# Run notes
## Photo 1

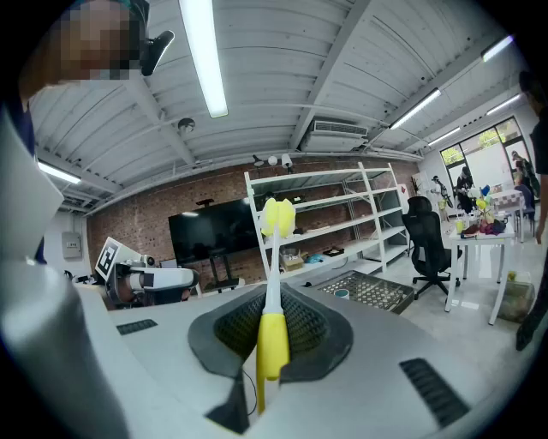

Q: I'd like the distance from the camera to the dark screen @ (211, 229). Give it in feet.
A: Somewhere near 5.4 ft.
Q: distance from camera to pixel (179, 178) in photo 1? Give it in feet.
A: Estimated at 6.7 ft.
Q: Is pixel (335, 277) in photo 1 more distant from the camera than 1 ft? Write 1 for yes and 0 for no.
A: 1
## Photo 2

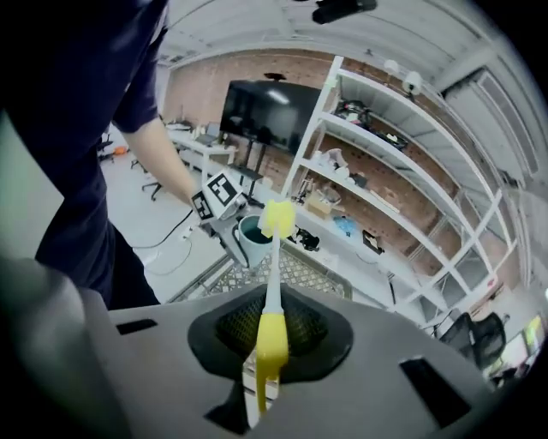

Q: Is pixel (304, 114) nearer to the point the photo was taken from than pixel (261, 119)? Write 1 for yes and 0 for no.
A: 1
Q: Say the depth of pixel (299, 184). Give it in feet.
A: That's 5.7 ft.
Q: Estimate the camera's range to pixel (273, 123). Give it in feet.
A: Its depth is about 3.8 ft.
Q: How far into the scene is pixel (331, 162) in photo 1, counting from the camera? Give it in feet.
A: Somewhere near 8.5 ft.
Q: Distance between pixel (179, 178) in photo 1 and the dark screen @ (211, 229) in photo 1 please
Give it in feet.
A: approx 4.5 ft
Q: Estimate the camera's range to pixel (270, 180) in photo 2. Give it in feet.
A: It's 6.4 ft away.
